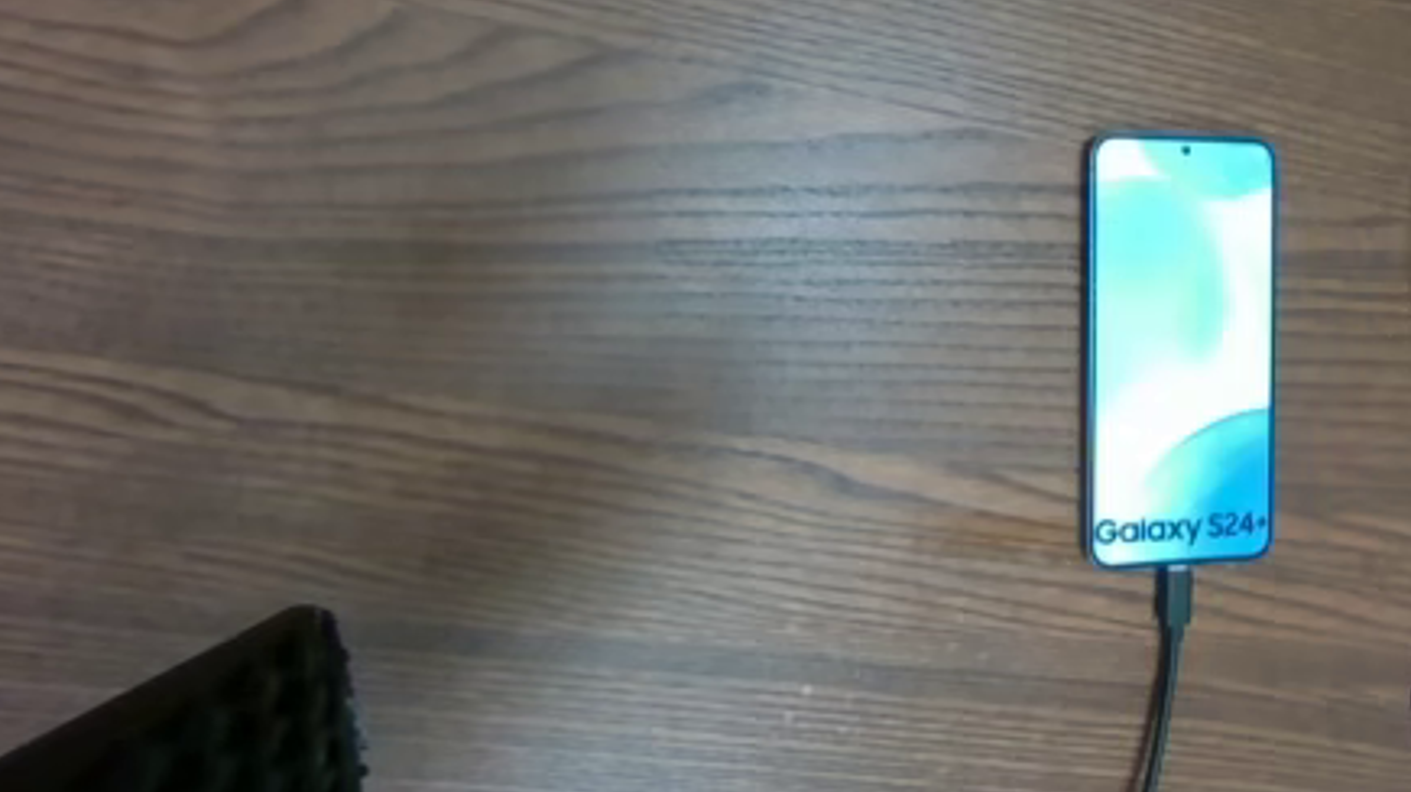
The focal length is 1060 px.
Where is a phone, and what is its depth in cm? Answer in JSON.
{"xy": [1179, 206], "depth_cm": 38.7}
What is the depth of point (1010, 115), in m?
0.380
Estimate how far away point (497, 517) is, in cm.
34.1
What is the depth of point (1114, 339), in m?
0.383
